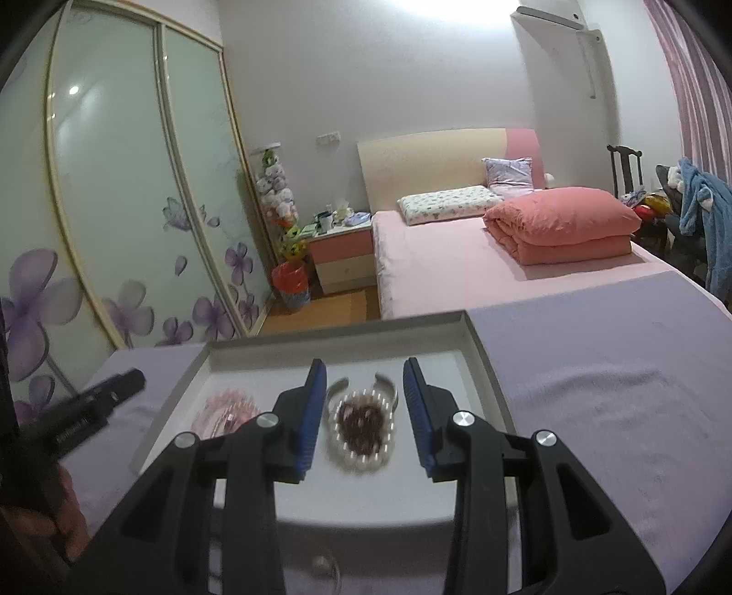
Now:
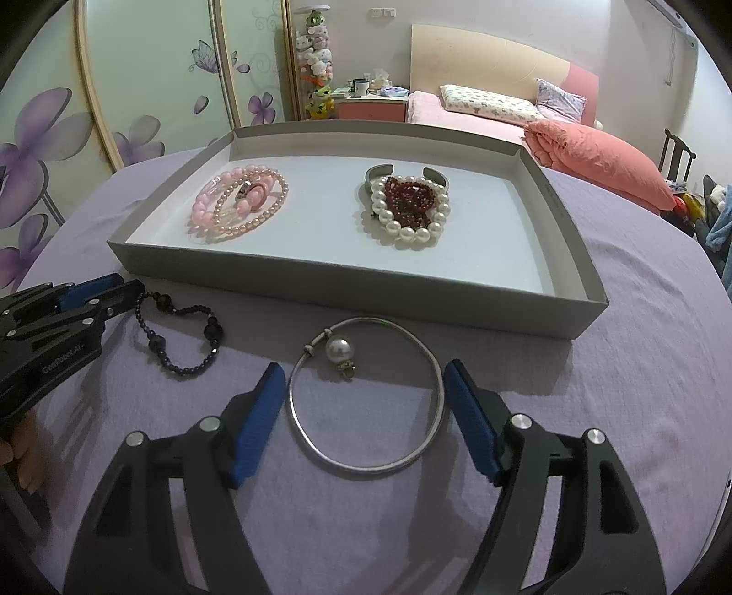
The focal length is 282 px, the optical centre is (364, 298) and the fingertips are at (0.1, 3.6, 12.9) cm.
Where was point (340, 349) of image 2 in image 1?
[322, 565]
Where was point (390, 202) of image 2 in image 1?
[346, 432]
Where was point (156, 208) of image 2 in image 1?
[161, 432]
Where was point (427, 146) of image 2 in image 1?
[379, 339]
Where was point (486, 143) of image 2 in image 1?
[432, 319]
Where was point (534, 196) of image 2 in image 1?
[479, 367]
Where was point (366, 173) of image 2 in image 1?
[326, 392]
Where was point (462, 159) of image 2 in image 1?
[412, 342]
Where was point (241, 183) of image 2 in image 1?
[225, 417]
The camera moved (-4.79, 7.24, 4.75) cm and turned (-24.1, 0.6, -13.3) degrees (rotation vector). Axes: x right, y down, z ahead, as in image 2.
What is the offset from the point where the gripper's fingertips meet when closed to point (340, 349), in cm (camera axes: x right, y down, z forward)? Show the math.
In image 1: (322, 565)
Lens distortion: too large to triangulate
Estimated depth ≈ 12.3 cm
Right of the camera = (x − centre x) × depth ÷ focal length = (340 − 364) × 12.3 ÷ 282 = -1.0 cm
Down from the camera = (y − centre y) × depth ÷ focal length = (349 − 298) × 12.3 ÷ 282 = 2.2 cm
From the fingertips = (right, down, depth) − fingertips = (-1.0, 2.2, 12.3) − (0.1, 3.6, 12.9) = (-1.1, -1.4, -0.6) cm
Is that point where the fingertips would close? maybe
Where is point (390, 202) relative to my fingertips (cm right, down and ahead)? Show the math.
In image 1: (346, 432)
Lens distortion: too large to triangulate
Estimated depth ≈ 18.1 cm
Right of the camera ≈ 1.7 cm
Down from the camera ≈ -6.5 cm
From the fingertips = (right, down, depth) − fingertips = (1.7, -6.5, 18.1) − (0.1, 3.6, 12.9) = (1.6, -10.1, 5.2) cm
Is that point where the fingertips would close? no
